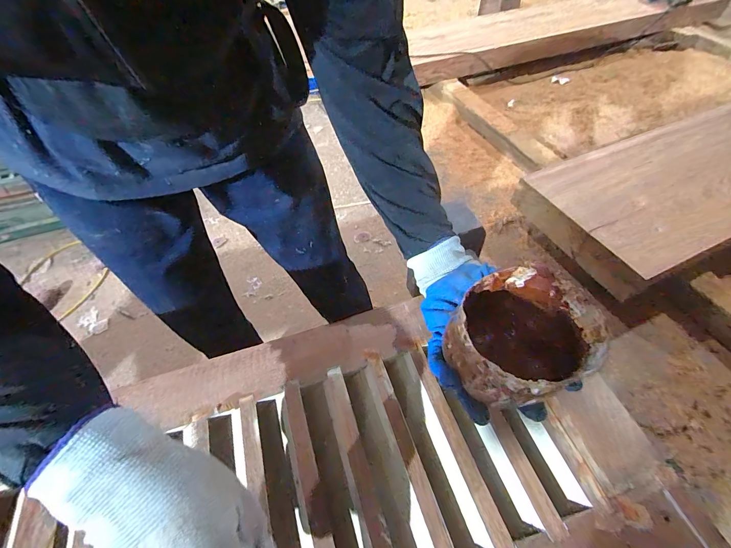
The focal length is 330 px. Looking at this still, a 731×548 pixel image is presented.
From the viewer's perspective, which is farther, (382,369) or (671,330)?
(671,330)

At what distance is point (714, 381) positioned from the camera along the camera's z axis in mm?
983

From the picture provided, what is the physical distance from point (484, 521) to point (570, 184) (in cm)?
142.2

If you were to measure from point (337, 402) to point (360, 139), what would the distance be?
0.784 ft

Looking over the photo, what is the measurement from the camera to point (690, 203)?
1.057 meters

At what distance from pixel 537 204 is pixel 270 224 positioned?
1080 millimetres

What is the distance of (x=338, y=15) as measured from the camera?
0.239 m

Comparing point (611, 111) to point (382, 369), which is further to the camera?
point (611, 111)

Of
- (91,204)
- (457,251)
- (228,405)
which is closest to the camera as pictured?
(228,405)

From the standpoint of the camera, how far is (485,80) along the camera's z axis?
2.301 meters

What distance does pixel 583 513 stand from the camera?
0.249m

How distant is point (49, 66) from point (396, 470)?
0.355 m

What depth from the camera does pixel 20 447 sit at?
167mm

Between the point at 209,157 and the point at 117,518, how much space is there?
0.380m

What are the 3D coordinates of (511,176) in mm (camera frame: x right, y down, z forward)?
(692, -464, 1576)

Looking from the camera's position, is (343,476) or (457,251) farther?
(457,251)

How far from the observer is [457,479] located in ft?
0.866

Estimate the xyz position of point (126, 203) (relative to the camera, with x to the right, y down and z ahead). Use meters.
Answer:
(-0.313, -0.092, 0.433)

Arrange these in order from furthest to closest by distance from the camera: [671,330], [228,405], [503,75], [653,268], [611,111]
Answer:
[503,75] → [611,111] → [671,330] → [653,268] → [228,405]

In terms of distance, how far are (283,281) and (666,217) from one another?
1.297 metres

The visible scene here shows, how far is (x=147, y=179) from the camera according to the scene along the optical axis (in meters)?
0.412

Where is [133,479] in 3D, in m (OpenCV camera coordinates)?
(-0.124, 0.110, 0.177)

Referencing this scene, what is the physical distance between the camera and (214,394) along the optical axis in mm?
300
